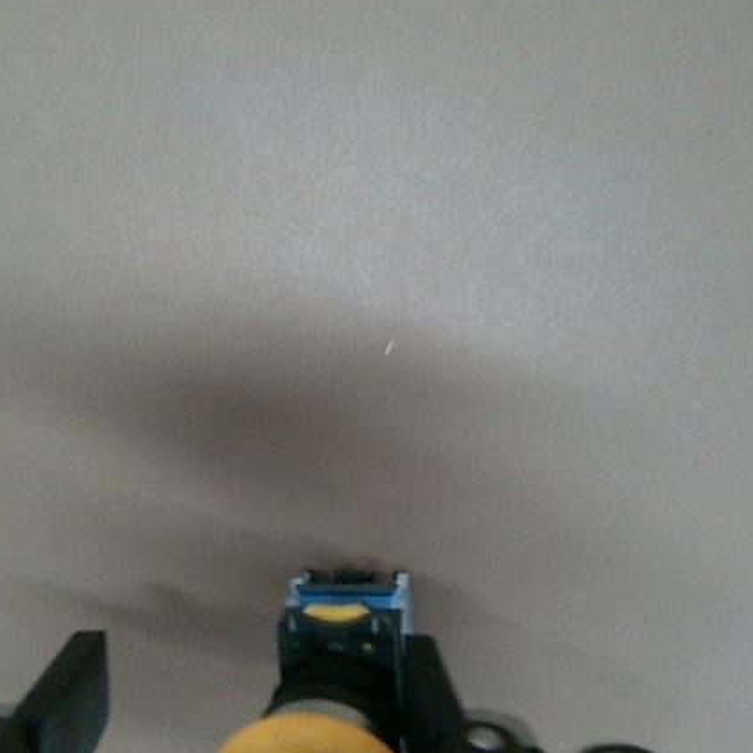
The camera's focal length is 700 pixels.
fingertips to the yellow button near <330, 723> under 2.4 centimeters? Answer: No.
